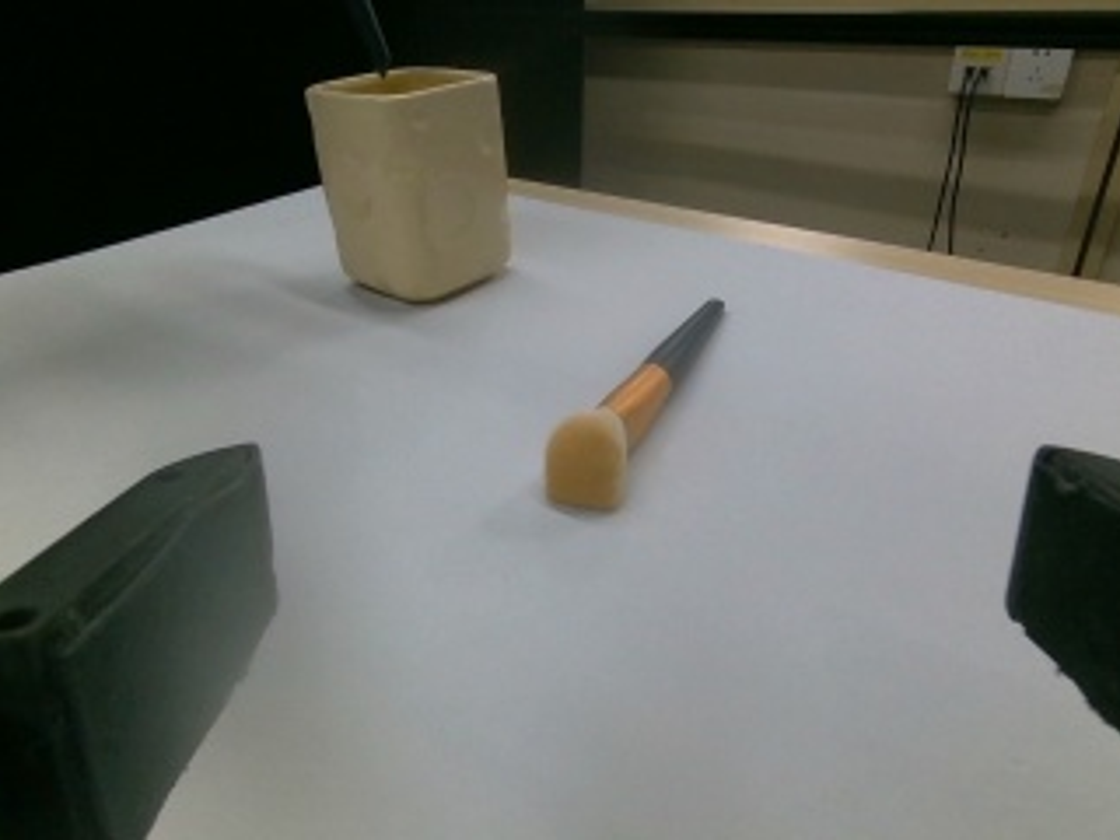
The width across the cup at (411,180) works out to 98 mm.
